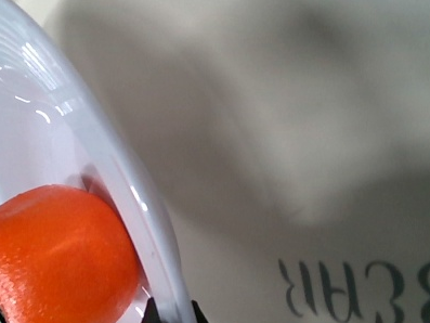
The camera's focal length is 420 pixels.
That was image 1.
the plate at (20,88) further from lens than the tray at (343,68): yes
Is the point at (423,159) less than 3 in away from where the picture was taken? no
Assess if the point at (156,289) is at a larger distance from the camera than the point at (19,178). no
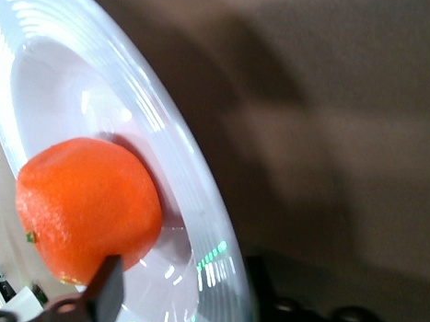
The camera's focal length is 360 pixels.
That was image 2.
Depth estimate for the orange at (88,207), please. The orange at (88,207) appears at a camera distance of 5.7 in.
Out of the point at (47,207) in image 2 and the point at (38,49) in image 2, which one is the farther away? As for the point at (47,207) in image 2 and the point at (38,49) in image 2, the farther away is the point at (38,49) in image 2.
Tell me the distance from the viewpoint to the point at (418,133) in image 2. Looking through the camera, the point at (418,133) in image 2 is about 3.5 in away.
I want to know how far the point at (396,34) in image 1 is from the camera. From where the picture was taken, the point at (396,34) in image 1 is about 4.2 in away.
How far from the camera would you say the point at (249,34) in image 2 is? The scene depth at the point at (249,34) in image 2 is 4.3 in.
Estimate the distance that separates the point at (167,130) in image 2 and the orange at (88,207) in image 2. The point at (167,130) in image 2 and the orange at (88,207) in image 2 are 2.4 in apart.
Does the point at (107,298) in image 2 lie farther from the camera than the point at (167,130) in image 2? yes
